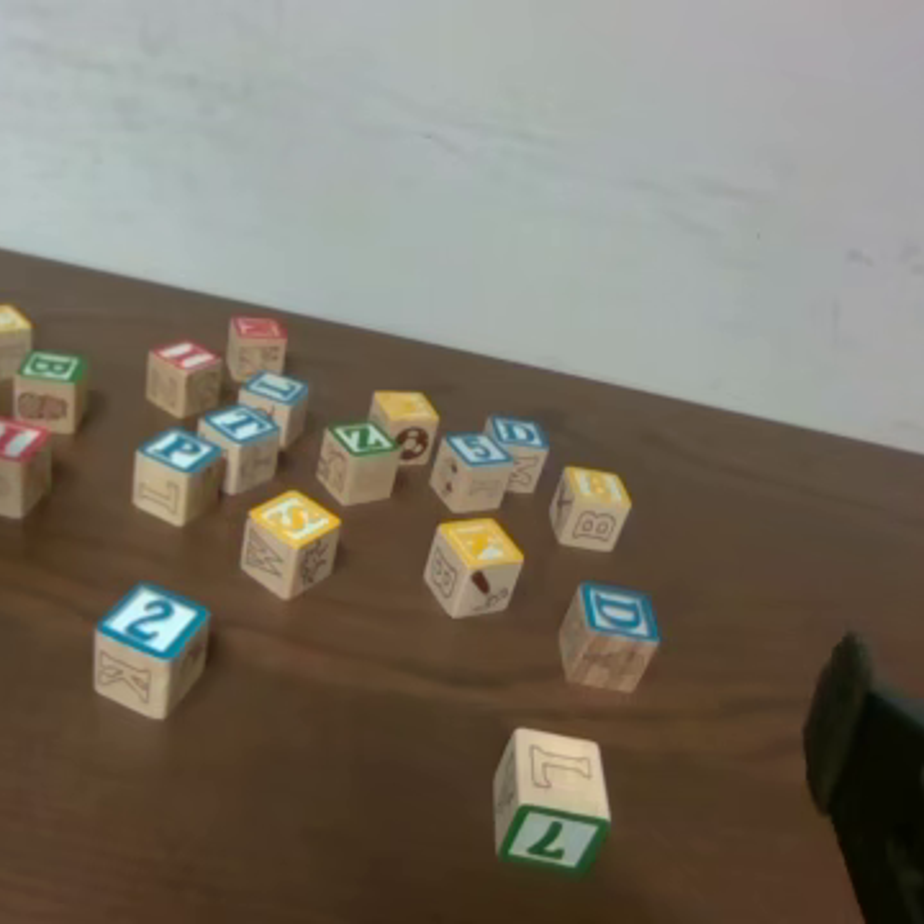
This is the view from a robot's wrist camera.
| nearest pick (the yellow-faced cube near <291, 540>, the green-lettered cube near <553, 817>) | the green-lettered cube |
